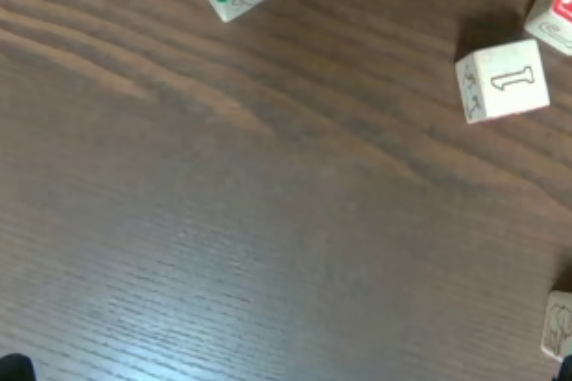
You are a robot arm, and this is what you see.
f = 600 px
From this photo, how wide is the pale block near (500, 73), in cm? 3.5 centimetres
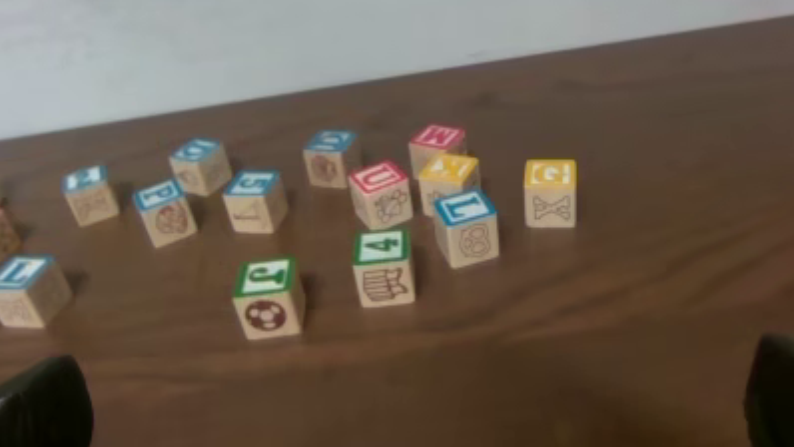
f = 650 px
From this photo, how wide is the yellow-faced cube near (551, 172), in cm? 2.9 centimetres
